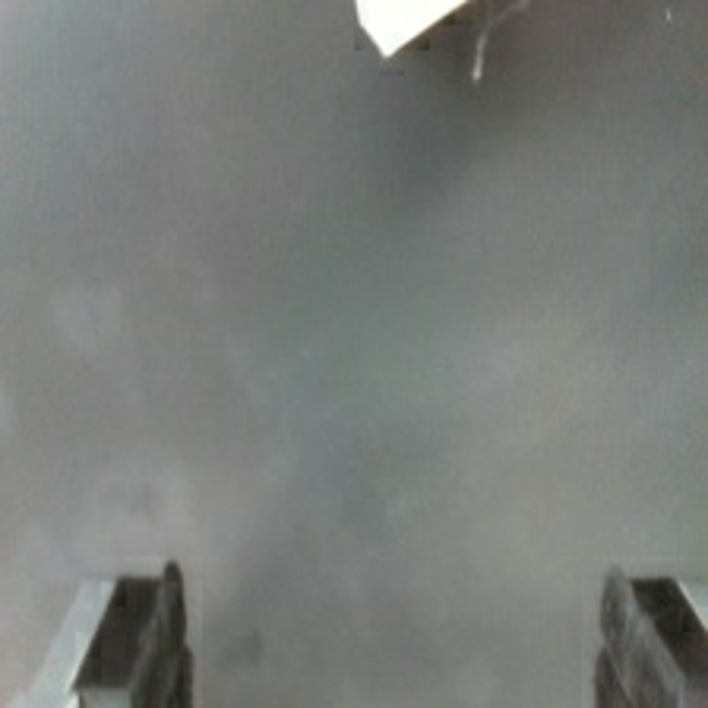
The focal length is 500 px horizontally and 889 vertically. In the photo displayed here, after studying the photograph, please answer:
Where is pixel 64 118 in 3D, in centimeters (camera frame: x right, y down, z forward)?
(-6.6, -2.9, 11.3)

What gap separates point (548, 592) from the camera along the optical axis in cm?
15.4

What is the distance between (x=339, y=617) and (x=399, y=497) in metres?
0.029

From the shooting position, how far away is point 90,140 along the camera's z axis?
0.114 m

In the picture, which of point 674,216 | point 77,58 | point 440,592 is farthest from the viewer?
point 440,592

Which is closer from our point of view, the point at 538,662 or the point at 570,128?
the point at 570,128

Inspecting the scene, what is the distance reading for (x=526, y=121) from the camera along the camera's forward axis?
122mm

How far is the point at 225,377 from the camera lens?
0.426ft

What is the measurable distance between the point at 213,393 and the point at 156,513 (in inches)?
1.04

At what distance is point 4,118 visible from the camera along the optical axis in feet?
0.366

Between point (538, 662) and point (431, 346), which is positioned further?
point (538, 662)

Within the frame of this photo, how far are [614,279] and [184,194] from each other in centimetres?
11.1

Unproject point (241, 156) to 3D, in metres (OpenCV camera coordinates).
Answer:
(-0.028, -0.026, 0.118)

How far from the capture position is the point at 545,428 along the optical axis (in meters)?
0.142

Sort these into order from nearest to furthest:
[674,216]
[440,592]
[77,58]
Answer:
[77,58], [674,216], [440,592]

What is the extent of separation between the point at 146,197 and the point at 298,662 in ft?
0.287

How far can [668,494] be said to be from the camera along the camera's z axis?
0.492 ft

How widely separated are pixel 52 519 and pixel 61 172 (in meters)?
0.055

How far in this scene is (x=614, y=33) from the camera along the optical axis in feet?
0.391

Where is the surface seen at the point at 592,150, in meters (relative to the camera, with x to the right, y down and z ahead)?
(0.058, -0.028, 0.125)

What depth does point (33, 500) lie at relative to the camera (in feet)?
0.437

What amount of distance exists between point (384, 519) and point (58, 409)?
0.287ft

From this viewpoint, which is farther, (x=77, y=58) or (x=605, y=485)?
(x=605, y=485)
